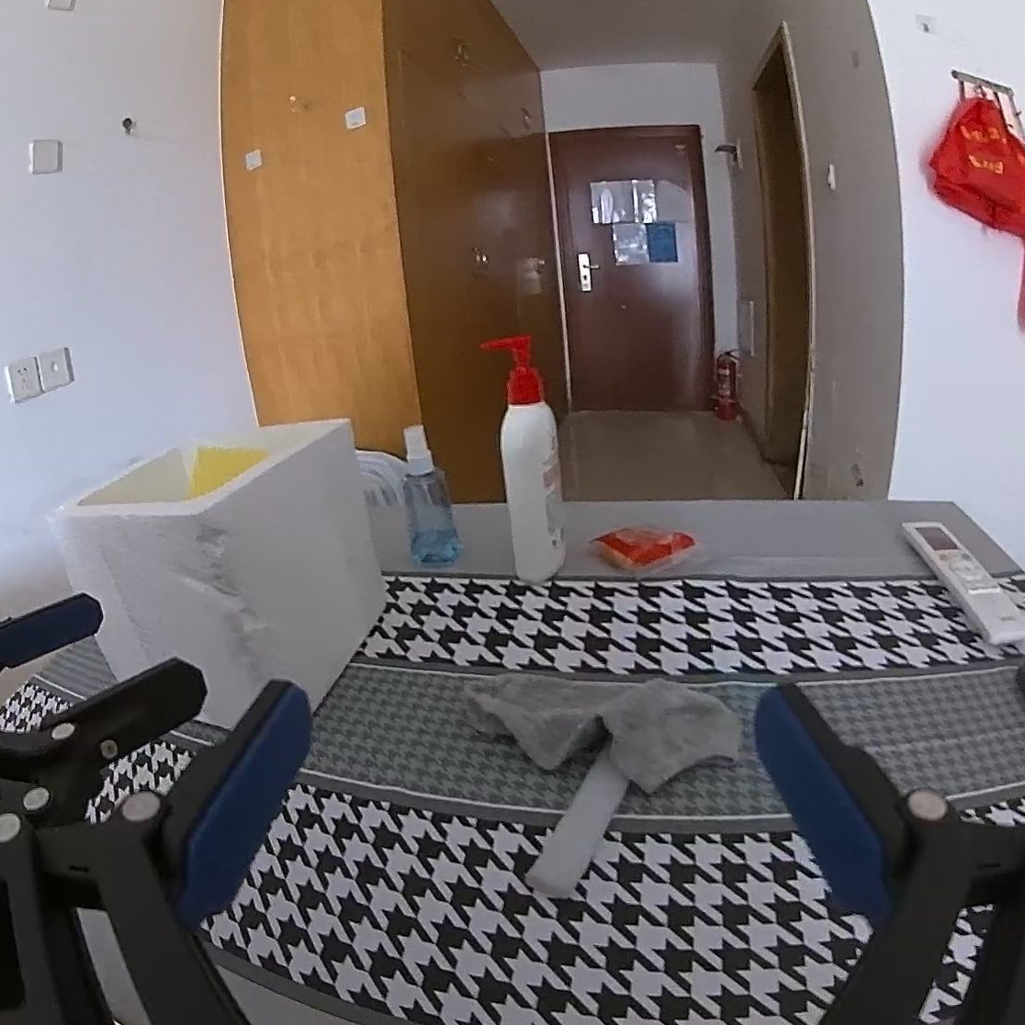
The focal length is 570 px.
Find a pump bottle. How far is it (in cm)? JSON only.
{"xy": [532, 464], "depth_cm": 43.2}
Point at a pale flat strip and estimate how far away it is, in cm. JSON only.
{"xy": [578, 831], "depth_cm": 24.2}
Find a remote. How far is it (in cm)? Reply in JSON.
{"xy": [968, 579], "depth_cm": 36.0}
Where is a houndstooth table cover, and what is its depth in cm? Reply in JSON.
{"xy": [624, 960], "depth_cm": 18.2}
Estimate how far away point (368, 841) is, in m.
0.249
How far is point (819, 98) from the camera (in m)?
1.240
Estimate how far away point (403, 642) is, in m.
0.412
